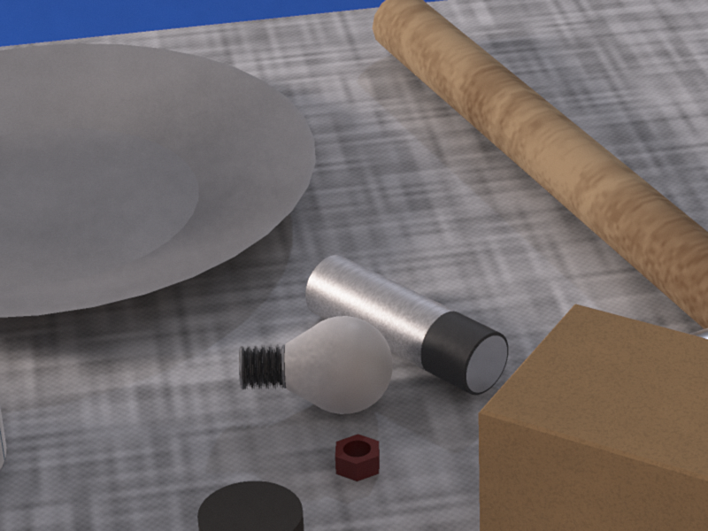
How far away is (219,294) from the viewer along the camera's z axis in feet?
2.380

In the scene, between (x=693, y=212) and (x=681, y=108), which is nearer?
(x=693, y=212)

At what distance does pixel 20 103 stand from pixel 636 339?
340mm

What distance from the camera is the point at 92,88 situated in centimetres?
83.5

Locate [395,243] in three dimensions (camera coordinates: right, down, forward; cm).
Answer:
(1.4, -0.8, 74.9)

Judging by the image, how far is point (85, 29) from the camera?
2881mm

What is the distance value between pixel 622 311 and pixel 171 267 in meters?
0.149

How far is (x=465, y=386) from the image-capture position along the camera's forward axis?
2.170 ft

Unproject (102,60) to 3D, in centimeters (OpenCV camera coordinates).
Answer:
(-9.8, -8.0, 84.4)

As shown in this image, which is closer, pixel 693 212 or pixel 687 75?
pixel 693 212

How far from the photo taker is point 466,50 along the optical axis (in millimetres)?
818

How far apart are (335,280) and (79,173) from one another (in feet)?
0.468

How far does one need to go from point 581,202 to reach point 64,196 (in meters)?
0.187

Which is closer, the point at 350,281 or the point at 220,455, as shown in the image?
the point at 220,455

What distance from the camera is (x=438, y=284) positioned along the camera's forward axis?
72.5cm

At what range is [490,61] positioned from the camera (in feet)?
2.658

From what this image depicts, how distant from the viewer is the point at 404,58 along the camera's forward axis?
847 mm
